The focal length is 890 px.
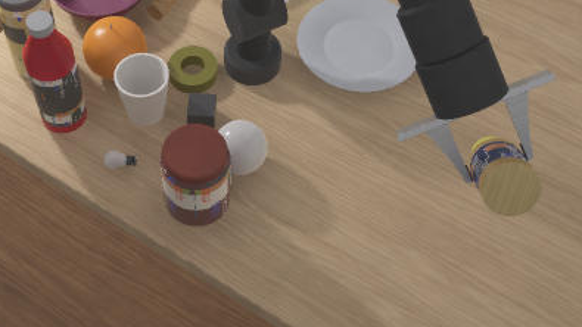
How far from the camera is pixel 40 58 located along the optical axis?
0.998 m

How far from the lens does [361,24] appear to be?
123.7 cm

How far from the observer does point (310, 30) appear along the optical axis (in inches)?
47.86

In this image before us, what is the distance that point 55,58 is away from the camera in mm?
1004

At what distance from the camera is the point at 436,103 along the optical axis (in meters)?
0.712

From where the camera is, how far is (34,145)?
3.635 feet

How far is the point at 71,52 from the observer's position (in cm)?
102.3

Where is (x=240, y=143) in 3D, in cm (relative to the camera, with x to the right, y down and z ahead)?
(-6.0, -2.4, 105.3)

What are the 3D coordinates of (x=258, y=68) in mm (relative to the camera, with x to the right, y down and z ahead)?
(-42, -123, 1149)

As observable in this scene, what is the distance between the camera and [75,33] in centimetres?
120.6

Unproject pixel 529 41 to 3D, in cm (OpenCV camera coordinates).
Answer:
(32.0, -16.5, 124.2)

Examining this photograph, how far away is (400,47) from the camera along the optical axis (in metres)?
1.214
